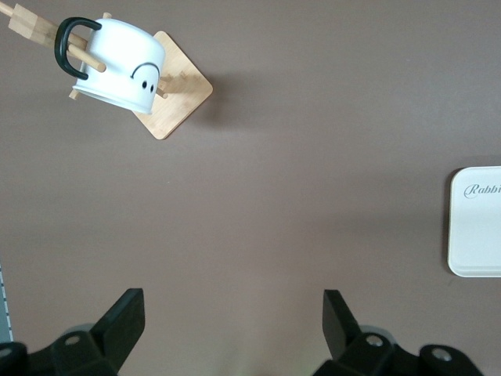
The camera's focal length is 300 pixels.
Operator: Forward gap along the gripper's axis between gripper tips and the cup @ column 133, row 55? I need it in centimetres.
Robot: 19.9 cm
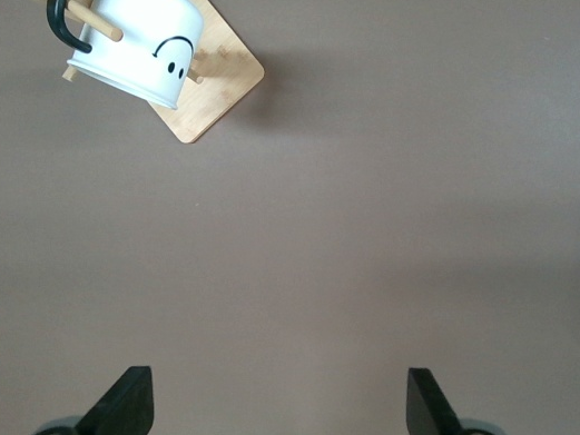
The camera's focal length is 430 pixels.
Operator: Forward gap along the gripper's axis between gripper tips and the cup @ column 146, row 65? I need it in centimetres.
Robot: 19.5 cm
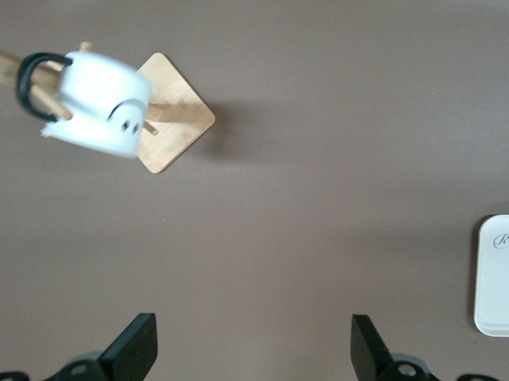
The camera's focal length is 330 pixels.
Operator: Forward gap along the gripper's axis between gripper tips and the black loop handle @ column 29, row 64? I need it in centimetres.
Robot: 14.7 cm
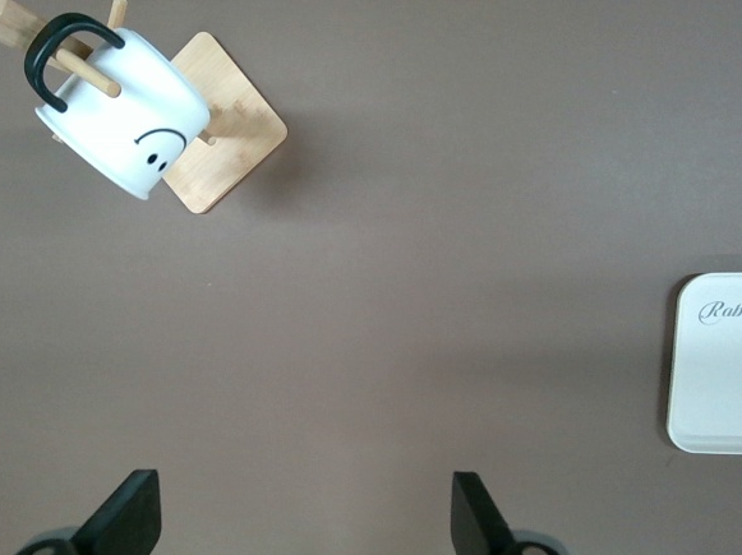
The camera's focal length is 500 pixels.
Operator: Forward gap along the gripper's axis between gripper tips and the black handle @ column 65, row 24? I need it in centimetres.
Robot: 15.3 cm
